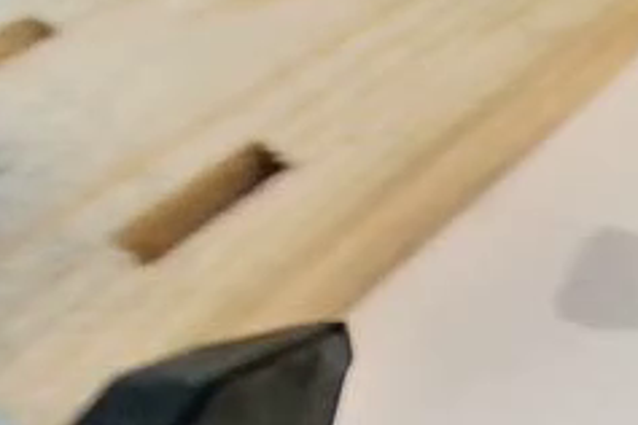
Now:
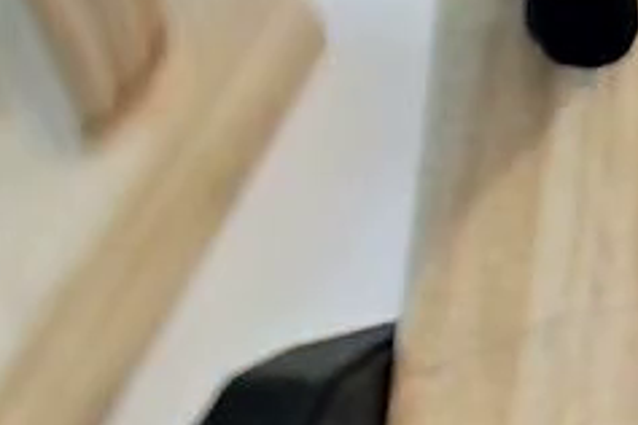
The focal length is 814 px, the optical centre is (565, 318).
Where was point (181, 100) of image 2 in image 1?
out of view
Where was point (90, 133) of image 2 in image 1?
out of view
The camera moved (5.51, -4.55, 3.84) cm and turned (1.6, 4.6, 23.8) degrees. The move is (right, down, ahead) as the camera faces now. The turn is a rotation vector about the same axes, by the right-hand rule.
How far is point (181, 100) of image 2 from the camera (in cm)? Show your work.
Match in image 1: out of view, so can't triangulate
Depth by eye: about 18.5 cm
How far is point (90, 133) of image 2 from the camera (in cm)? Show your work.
Match in image 1: out of view, so can't triangulate
Depth by eye: about 18.1 cm
